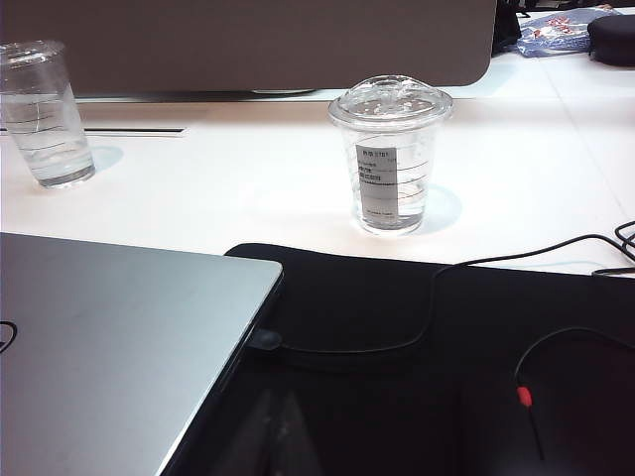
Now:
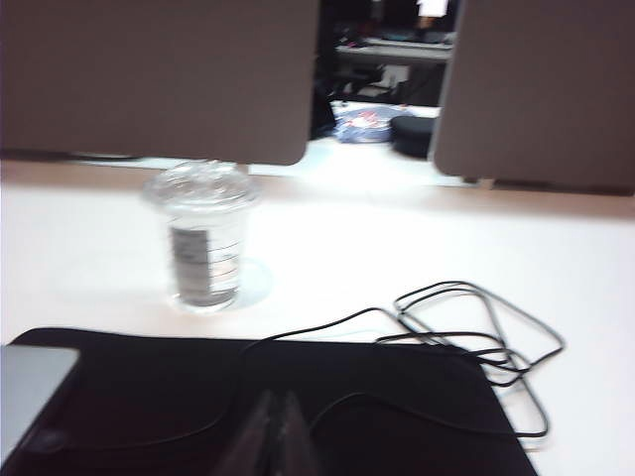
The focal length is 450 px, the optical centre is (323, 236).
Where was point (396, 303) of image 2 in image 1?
[618, 232]
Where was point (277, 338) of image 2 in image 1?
[472, 264]
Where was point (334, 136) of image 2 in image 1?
[518, 50]
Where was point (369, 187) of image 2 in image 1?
[567, 104]
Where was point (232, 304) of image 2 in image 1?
[417, 229]
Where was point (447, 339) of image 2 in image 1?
out of view
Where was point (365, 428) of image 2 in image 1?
[588, 366]
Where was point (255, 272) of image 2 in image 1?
[439, 197]
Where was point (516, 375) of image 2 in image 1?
out of view
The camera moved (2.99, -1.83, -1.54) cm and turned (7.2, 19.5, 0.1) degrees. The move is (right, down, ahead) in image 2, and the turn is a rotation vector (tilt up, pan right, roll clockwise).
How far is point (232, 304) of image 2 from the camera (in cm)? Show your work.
In image 1: (417, 229)
Lens distortion: small
With the camera's turn undone = (417, 229) rotated by (-7.2, -19.5, -0.1) degrees = (262, 286)
Shift in x = 262 - 232 = 30 px
Pixels from centre = 262 - 323 = -61 px
Depth = (focal length · move right - pixels from centre · move ahead) / shift = (450 · 2.99 - (-61) · (-1.54)) / 30 = (1345.5 - 93.94) / 30 = 1251.56 / 30 = 41.7 cm
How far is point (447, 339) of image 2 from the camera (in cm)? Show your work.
In image 1: out of view, so can't triangulate
Estimated depth ≈ 39.4 cm
